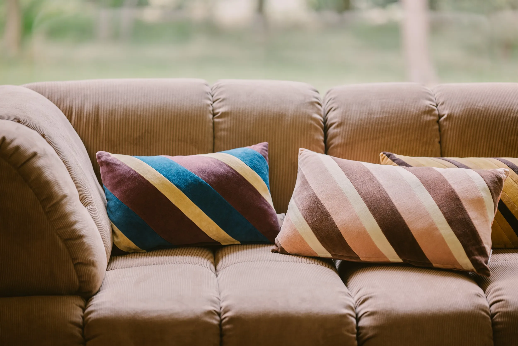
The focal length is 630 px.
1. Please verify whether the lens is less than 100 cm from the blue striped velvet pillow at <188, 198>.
no
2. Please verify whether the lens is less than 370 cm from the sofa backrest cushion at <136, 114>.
yes
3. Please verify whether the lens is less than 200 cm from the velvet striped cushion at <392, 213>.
yes
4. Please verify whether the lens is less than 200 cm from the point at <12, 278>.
yes
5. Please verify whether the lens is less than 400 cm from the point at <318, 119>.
yes
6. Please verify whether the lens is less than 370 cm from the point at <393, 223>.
yes
